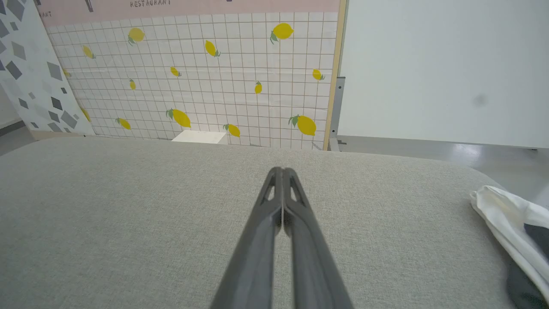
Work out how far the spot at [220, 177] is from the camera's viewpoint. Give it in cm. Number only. 35.0
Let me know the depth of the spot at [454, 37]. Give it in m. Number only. 0.804
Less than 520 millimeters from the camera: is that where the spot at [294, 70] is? No.
